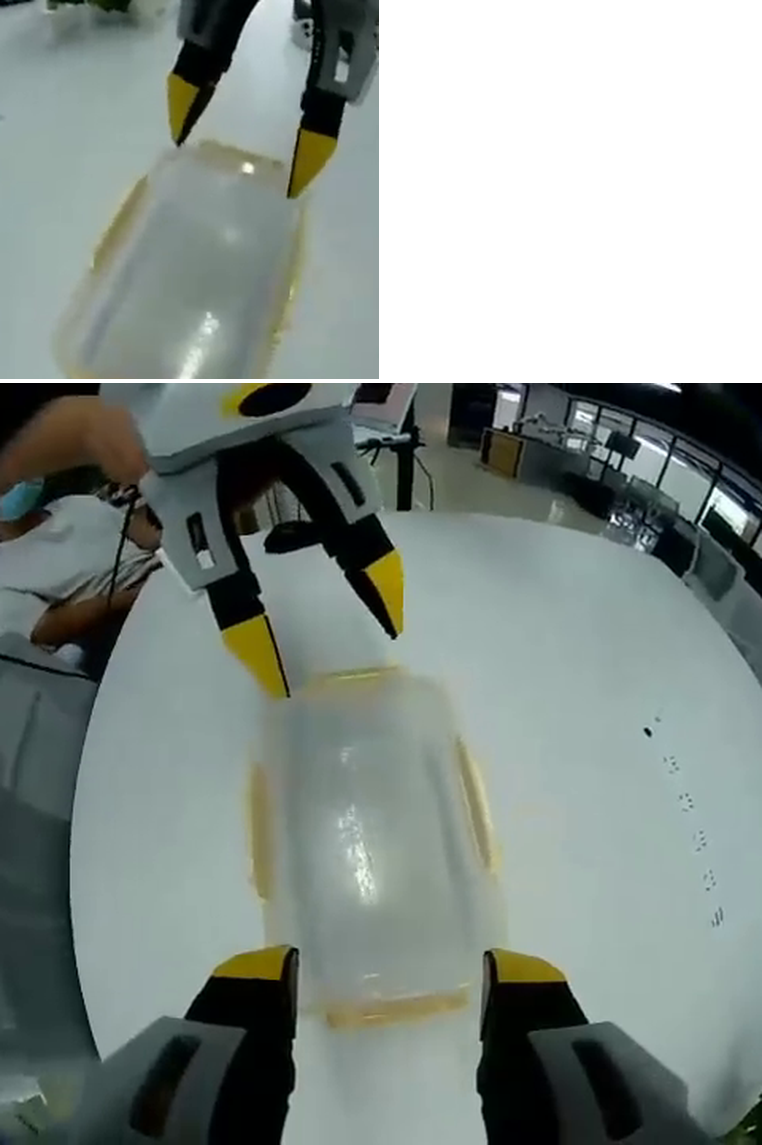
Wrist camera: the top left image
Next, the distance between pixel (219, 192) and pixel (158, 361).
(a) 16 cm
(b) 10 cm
a
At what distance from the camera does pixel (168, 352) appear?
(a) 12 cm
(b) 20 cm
b
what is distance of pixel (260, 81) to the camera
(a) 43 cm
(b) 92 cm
a
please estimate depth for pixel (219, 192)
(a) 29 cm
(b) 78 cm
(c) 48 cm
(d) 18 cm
a
